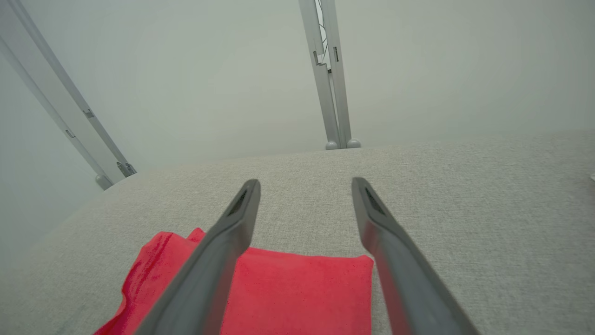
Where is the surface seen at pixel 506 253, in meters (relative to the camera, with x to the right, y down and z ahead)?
(0.176, 0.073, 0.184)

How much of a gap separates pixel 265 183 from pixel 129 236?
0.700 feet

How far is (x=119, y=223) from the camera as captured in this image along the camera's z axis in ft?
1.226

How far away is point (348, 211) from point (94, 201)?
0.567 metres

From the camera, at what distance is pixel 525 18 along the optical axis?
44.0 cm

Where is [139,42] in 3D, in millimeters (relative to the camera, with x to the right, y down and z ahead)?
(-496, -392, 706)

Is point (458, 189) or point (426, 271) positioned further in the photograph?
point (458, 189)

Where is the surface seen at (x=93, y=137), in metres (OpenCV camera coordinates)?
(-0.919, -0.130, 1.012)

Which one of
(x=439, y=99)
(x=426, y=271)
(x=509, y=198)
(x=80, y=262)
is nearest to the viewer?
(x=426, y=271)

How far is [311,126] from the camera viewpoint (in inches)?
27.91

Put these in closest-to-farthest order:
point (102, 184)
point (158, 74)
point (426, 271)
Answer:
point (426, 271), point (158, 74), point (102, 184)

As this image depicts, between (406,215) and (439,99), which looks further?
(439,99)

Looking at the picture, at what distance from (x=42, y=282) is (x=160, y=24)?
0.681 meters

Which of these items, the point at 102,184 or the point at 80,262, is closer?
the point at 80,262

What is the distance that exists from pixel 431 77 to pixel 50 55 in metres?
1.339

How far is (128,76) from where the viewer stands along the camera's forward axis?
79.1 centimetres

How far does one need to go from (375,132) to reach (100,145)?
1192 millimetres

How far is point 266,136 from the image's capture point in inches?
30.46

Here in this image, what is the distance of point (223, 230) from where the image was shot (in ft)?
0.257

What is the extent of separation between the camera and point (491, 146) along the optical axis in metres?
0.318

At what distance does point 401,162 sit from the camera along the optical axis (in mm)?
330

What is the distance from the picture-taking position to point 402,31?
1.687 ft

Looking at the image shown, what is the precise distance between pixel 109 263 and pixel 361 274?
1.060ft
